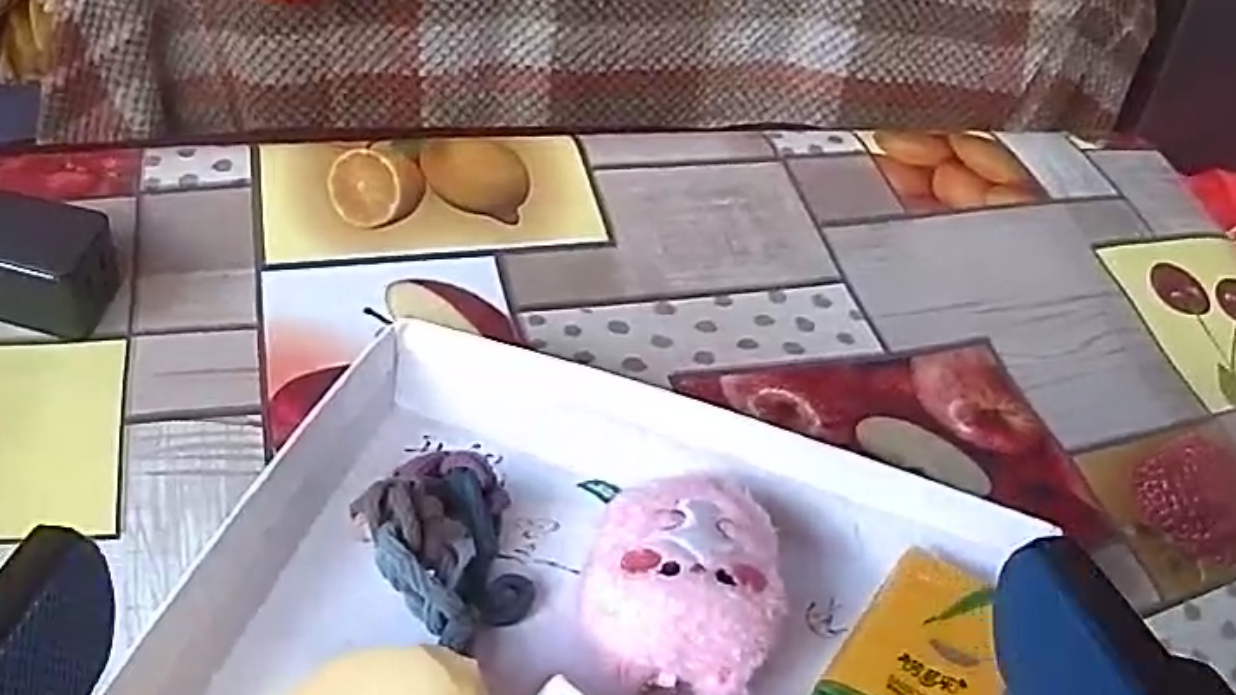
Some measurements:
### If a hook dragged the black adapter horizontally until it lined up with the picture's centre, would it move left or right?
Right.

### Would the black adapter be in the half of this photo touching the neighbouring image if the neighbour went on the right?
No.

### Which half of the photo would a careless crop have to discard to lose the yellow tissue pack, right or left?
Right.

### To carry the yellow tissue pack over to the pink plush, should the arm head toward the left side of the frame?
Yes.

